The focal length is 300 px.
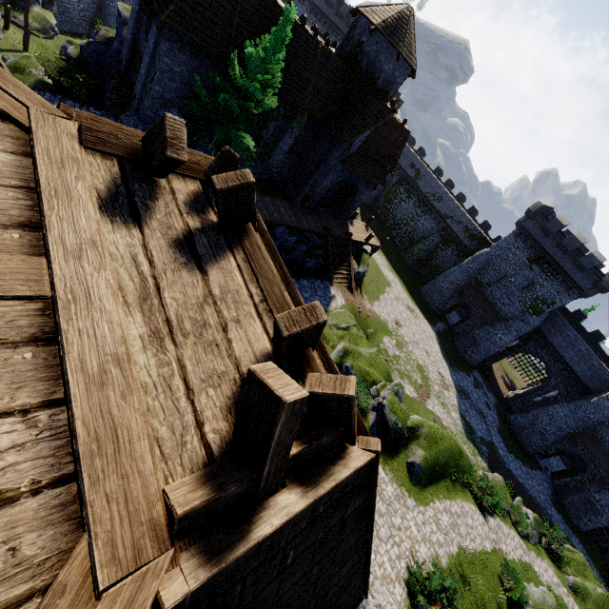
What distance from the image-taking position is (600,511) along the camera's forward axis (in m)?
31.2

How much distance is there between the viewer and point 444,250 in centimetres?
4509

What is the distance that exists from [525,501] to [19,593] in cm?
3957

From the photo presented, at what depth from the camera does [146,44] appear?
17062 millimetres

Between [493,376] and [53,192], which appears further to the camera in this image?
[493,376]

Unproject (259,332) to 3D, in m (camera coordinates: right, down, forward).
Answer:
(-0.32, 0.20, 2.13)

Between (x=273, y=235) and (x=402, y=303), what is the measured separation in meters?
21.7

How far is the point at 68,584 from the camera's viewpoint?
98cm

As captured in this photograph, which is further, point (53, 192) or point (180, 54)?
point (180, 54)

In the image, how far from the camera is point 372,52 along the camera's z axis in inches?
839

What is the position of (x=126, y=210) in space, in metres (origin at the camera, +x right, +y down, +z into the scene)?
(-1.19, -0.63, 2.04)

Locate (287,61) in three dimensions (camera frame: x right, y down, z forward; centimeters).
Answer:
(-102, -1488, 1864)

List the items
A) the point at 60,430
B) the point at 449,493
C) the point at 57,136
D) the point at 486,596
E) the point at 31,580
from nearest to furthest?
the point at 31,580, the point at 60,430, the point at 57,136, the point at 486,596, the point at 449,493

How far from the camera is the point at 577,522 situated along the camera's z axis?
3225 centimetres

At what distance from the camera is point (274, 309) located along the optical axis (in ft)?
7.51

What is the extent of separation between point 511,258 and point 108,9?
176 feet

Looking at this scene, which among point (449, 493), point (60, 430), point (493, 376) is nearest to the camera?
point (60, 430)

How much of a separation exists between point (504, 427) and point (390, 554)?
2949 cm

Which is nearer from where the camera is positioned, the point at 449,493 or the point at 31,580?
the point at 31,580

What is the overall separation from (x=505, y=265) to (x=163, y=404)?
44124mm

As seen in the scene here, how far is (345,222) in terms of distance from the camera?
29.6m

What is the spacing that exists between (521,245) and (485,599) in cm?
3445

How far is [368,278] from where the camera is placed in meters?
35.1
